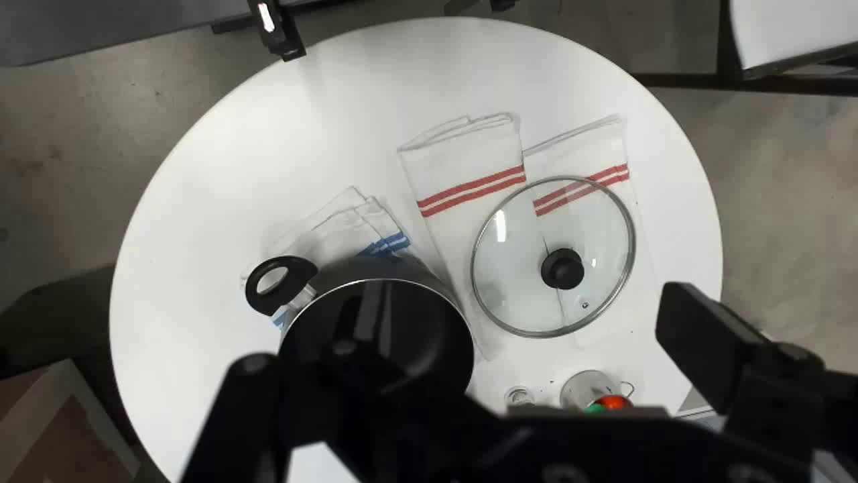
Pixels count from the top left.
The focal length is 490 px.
Sweeping sideways from the photo's centre, which direction gets you to the pot handle before you hit the edge, right or left?
Left.
Pick the item nearer the photo's left edge: the dark knob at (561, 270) or the pot handle?
The pot handle.
Seen through the front of a slide of this image, which side holds the dark knob, right or left?
Right.
